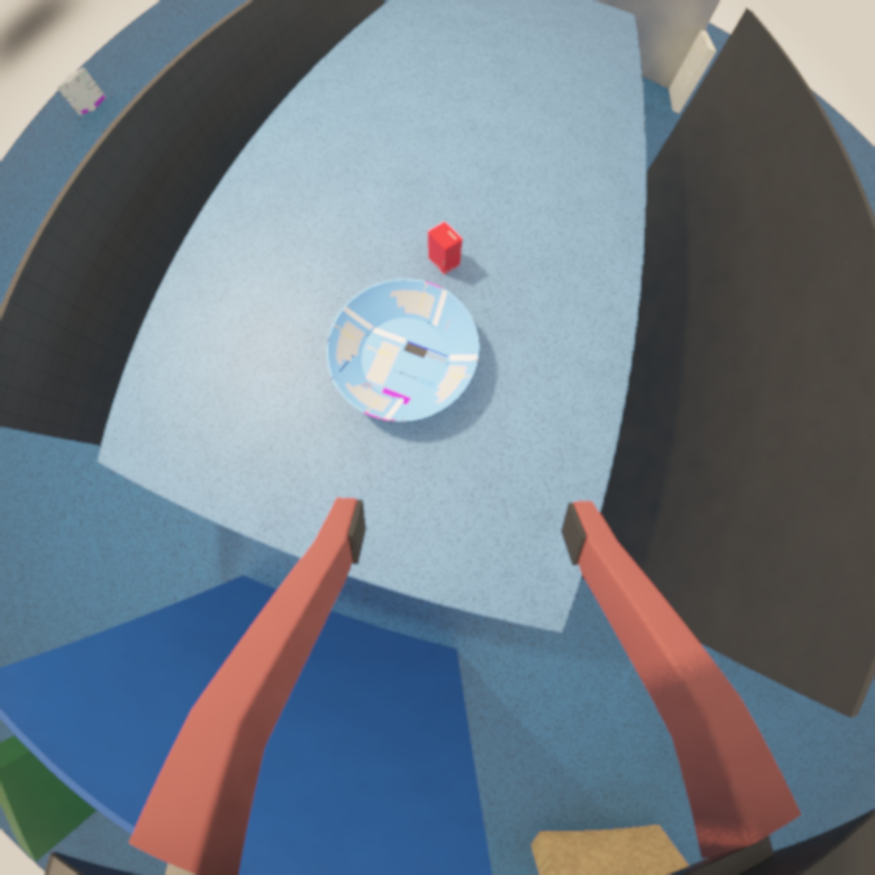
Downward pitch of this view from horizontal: 82°
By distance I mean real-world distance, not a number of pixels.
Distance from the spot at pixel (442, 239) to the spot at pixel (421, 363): 128 mm
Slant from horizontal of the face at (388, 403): 47°
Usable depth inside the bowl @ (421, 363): 33 mm
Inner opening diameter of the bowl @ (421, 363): 141 mm
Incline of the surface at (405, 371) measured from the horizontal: 0°
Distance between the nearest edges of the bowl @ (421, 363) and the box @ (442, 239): 34 mm
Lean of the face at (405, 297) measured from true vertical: 40°
